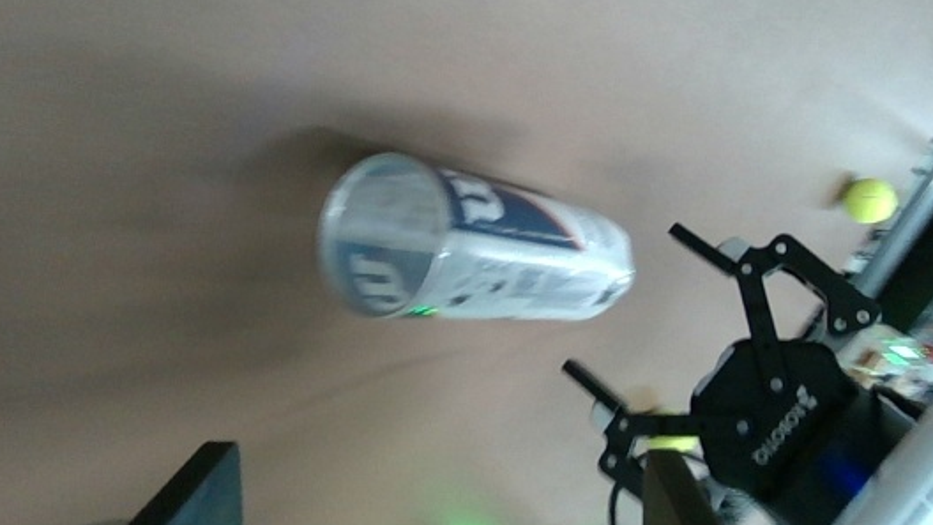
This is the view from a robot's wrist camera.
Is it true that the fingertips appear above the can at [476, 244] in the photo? No.
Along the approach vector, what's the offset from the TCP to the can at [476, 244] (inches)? 5.2 in or so.
